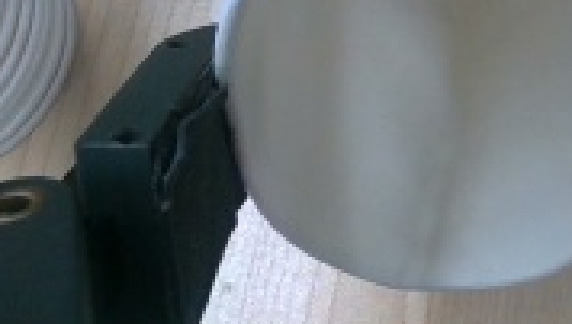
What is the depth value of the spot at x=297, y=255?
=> 17.5 centimetres
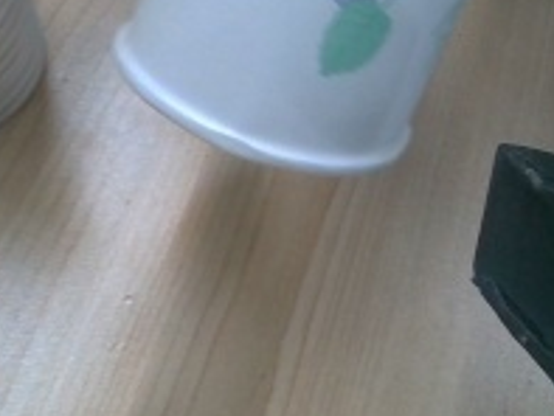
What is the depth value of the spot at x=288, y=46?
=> 10.3 centimetres
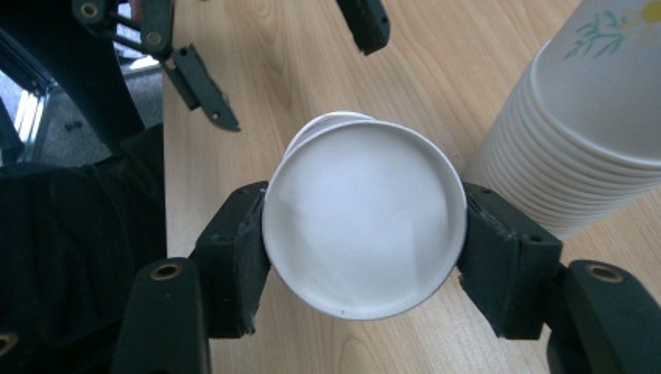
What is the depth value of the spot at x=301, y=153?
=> 8.7 centimetres
